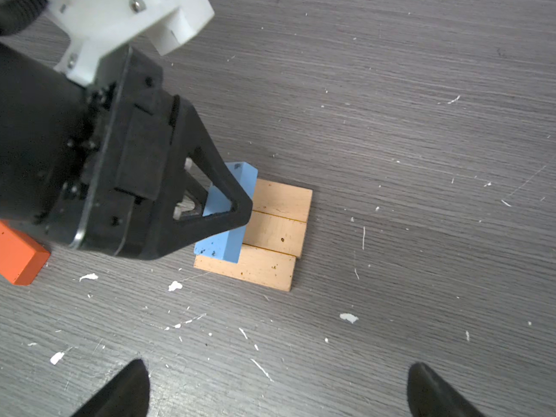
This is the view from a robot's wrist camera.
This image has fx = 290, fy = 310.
<question>If the orange block @ (8,249) started tipping sideways toward the blue block @ (222,246), which side of the orange block @ (8,249), right or left as the camera sees it, would need a brace?
A: left
B: right</question>
<answer>B</answer>
<question>Tracing a straight line with your finger from the orange block @ (8,249) toward the blue block @ (222,246), do you move right or left?
A: right
B: left</question>
<answer>A</answer>
